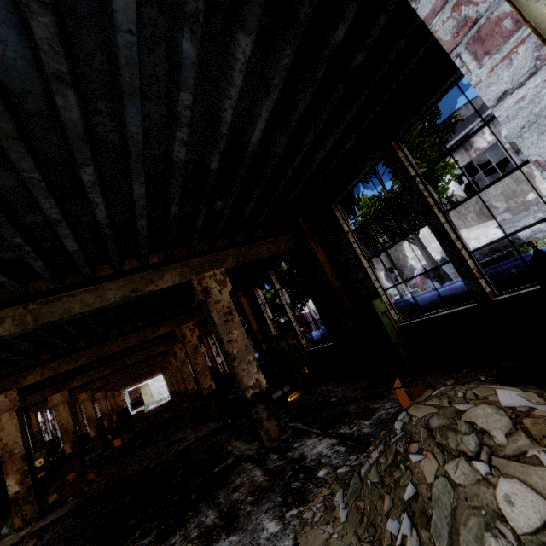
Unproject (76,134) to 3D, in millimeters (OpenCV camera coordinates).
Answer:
(-1925, -1357, 2672)

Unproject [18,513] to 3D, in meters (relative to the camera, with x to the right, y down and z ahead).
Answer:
(-7.43, 7.01, 7.96)

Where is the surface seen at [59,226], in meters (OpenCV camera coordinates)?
(-2.93, -0.64, 3.74)

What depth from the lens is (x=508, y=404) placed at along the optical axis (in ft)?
7.95

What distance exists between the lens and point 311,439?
495 centimetres

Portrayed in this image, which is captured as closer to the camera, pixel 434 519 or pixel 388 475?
pixel 434 519

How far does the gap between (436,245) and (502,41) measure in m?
29.2

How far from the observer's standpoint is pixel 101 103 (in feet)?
8.77

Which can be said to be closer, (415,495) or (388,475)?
(415,495)

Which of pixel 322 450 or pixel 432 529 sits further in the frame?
pixel 322 450

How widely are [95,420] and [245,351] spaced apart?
18.9 meters

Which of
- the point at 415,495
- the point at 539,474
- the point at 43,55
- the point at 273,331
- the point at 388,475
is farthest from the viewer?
the point at 273,331

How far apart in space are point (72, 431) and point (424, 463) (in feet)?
55.9

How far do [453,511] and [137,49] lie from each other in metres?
4.32

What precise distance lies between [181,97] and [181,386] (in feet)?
73.1

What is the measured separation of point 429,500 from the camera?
2162 millimetres

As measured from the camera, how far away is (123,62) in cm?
229

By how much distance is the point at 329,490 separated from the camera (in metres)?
3.32

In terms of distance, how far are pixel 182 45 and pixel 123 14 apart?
0.49 meters

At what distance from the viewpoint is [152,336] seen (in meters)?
11.1

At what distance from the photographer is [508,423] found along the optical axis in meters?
2.25

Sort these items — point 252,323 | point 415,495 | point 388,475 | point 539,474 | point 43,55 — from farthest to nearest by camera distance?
point 252,323 → point 388,475 → point 415,495 → point 43,55 → point 539,474

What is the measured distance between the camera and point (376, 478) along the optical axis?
269cm
